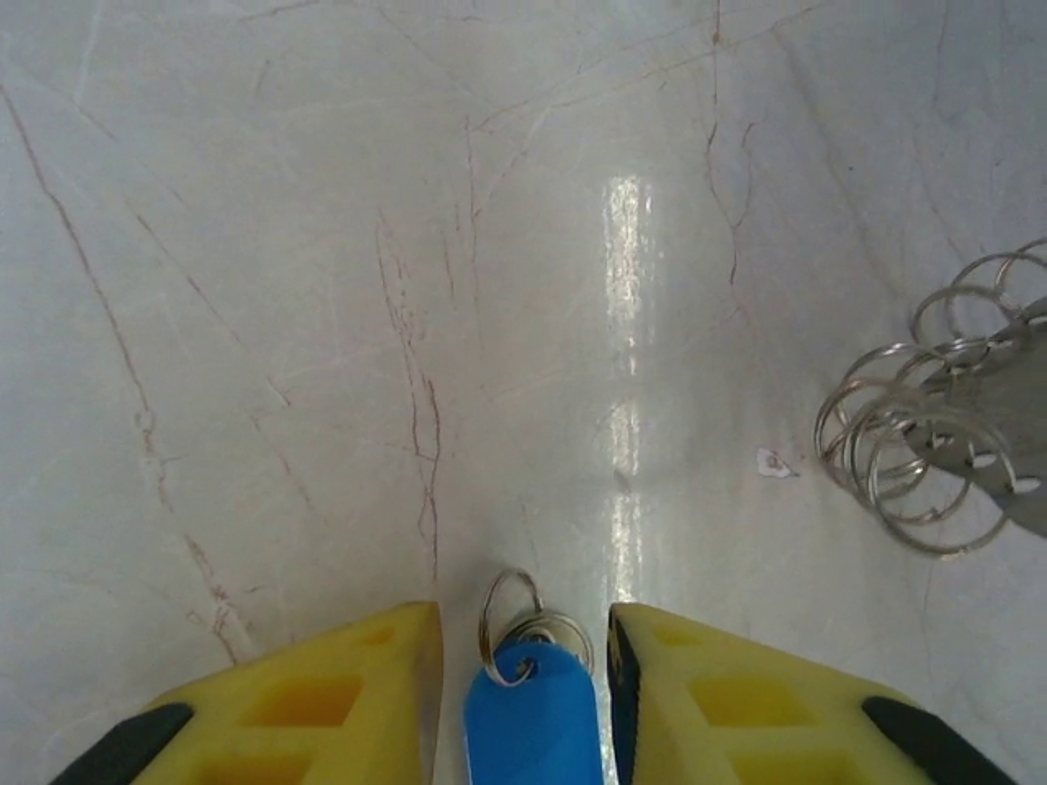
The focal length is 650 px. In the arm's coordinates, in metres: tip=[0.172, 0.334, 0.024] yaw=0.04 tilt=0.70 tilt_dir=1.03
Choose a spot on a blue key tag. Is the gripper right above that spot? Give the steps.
Blue key tag: at (534, 720)
Spot straight below the gripper: (494, 619)
Error right in the picture ≈ 0.002 m
Error up in the picture ≈ -0.013 m
Picture right, in the arm's axes = (cos(yaw), sin(yaw)) = (cos(0.04), sin(0.04)) = (0.999, 0.040)
Picture up, in the arm's axes = (-sin(yaw), cos(yaw)) = (-0.040, 0.999)
Move = error right × picture right + error up × picture up = 0.002 × (0.999, 0.040) + (-0.013) × (-0.040, 0.999) = (0.003, -0.013) m
New position = tip + move = (0.172, 0.334) + (0.003, -0.013) = (0.175, 0.321) m
Distance to move = √(0.003² + (-0.013)²) = 0.013 m
Lined up (within 0.02 m)? 0.013 < 0.02, so yes
